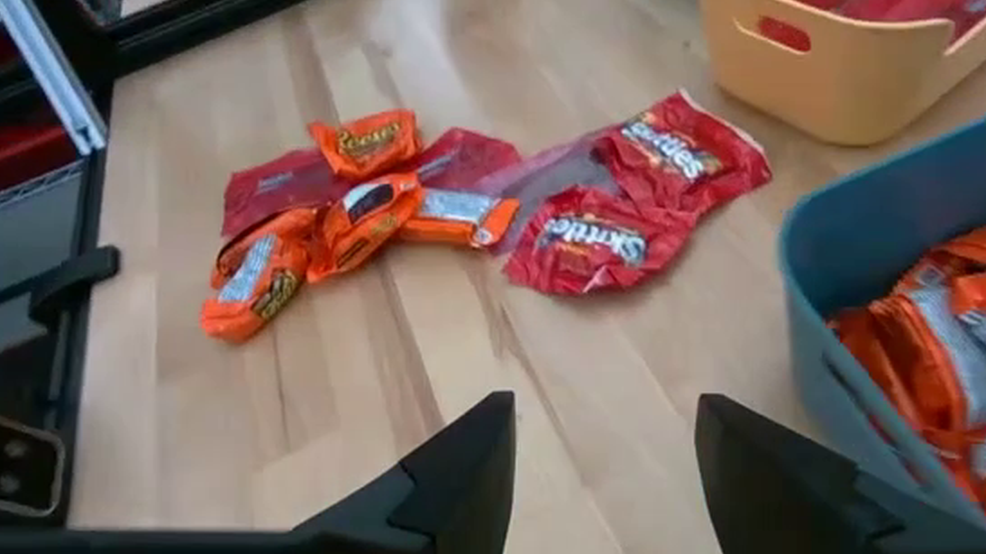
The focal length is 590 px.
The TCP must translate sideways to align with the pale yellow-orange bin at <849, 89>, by 13.0cm right.
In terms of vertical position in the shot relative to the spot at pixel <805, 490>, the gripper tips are further up.
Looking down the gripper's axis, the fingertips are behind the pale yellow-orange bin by 20.1cm.
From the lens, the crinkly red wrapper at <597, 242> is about 29.1cm away.
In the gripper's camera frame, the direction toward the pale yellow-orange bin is up.
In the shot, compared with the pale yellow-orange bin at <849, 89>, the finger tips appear lower.
